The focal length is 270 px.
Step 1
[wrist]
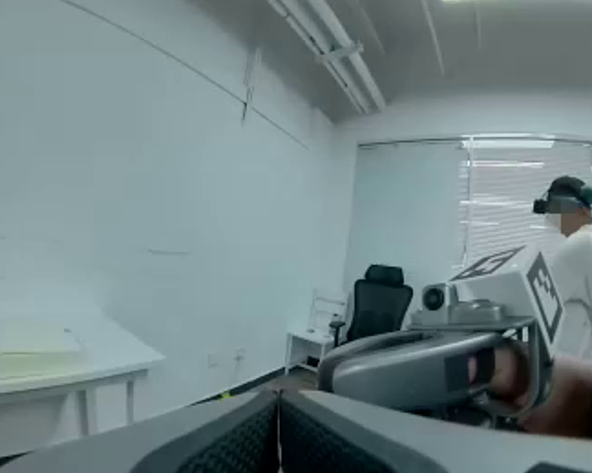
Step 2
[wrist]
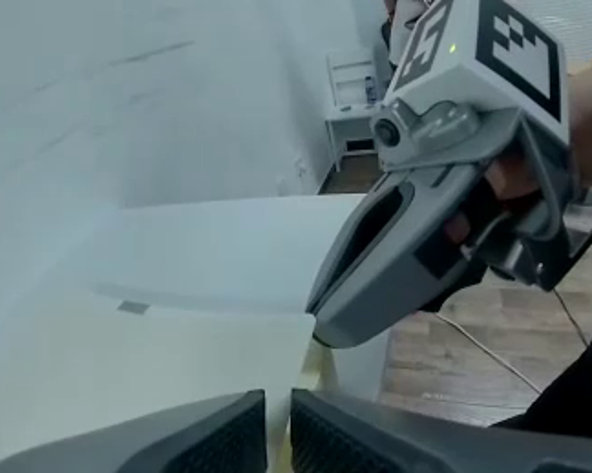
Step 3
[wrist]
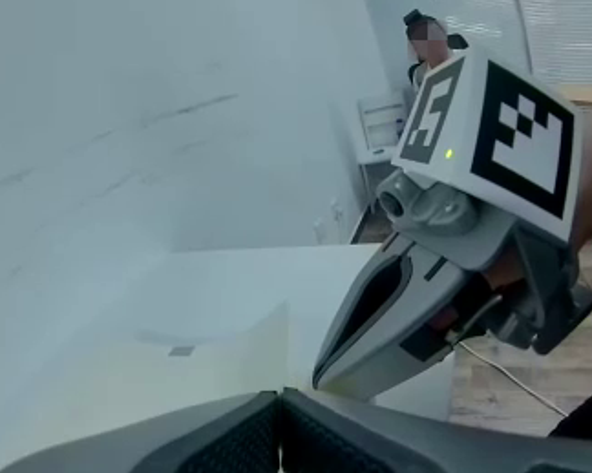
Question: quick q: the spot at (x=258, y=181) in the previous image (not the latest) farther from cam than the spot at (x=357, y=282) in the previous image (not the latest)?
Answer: Yes.

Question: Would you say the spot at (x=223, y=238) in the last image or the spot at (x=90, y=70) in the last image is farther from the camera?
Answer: The spot at (x=223, y=238) in the last image.

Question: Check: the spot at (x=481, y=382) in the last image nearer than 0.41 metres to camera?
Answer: No.

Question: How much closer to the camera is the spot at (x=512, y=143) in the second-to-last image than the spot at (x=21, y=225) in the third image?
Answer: 0.26 metres.

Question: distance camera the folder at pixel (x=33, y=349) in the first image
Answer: 0.49 metres.

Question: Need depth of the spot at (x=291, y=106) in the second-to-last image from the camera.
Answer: 1.45 metres.

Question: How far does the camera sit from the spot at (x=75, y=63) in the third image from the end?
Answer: 0.92 metres.

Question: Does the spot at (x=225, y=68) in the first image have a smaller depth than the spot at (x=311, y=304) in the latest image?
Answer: No.

